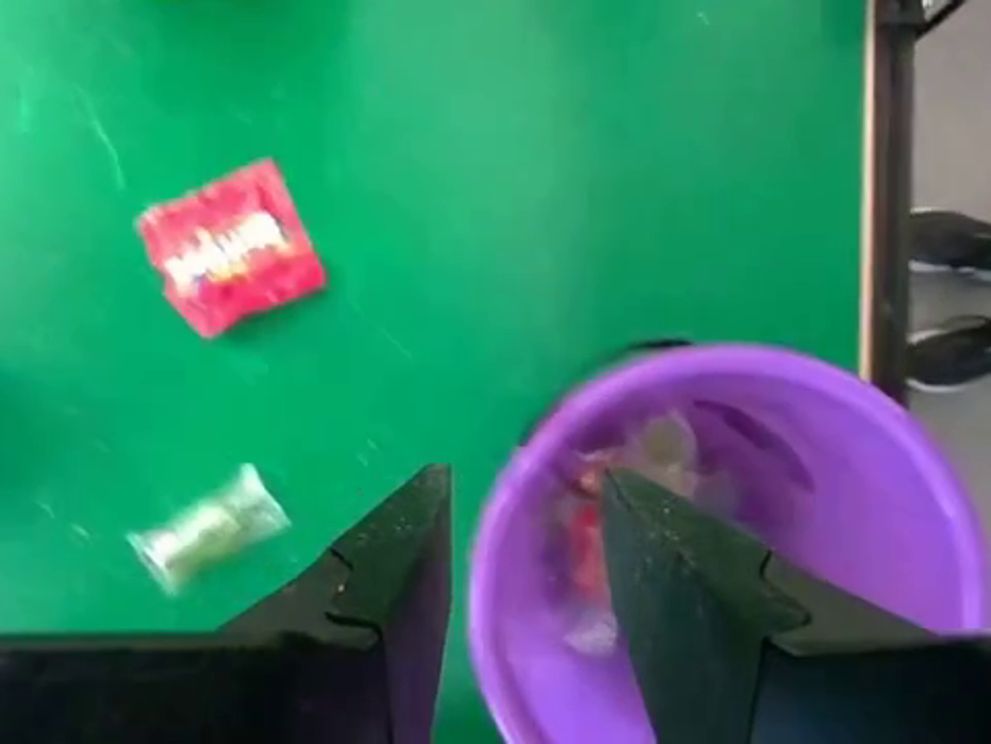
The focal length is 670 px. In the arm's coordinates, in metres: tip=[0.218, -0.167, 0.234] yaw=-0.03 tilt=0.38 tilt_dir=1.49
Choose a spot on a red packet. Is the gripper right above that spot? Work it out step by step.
Red packet: at (236, 259)
Where the gripper would land: (481, 428)
Gap right in the image ≈ -0.126 m
Gap up in the image ≈ 0.086 m
Image right, in the arm's axes = (cos(yaw), sin(yaw)) = (cos(-0.03), sin(-0.03)) = (1.000, -0.030)
Image up, in the arm's axes = (-sin(yaw), cos(yaw)) = (0.030, 1.000)
Move = gap right × image right + gap up × image up = -0.126 × (1.000, -0.030) + 0.086 × (0.030, 1.000) = (-0.123, 0.090) m
New position = tip + move = (0.218, -0.167) + (-0.123, 0.090) = (0.095, -0.077) m
Length of the move = √((-0.123)² + 0.090²) = 0.152 m
Lined up (within 0.02 m)? 0.152 ≥ 0.02, so no
